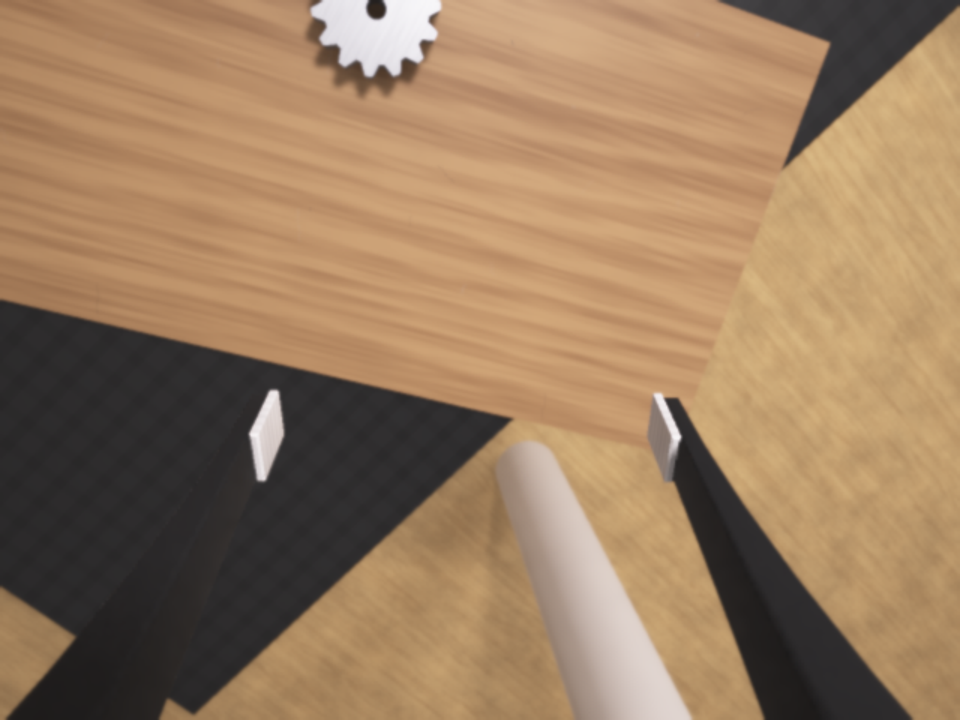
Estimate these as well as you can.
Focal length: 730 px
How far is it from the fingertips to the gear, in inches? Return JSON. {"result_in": 8.5}
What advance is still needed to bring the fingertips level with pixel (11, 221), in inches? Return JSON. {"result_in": 7.5}
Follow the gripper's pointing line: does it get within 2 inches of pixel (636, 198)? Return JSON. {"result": false}
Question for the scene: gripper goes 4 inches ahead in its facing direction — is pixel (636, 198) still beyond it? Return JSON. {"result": true}
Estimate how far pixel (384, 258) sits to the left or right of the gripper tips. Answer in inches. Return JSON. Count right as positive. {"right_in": -1.5}
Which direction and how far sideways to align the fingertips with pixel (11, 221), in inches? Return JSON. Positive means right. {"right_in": -7.8}
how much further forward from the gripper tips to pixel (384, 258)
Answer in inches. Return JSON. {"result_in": 8.0}
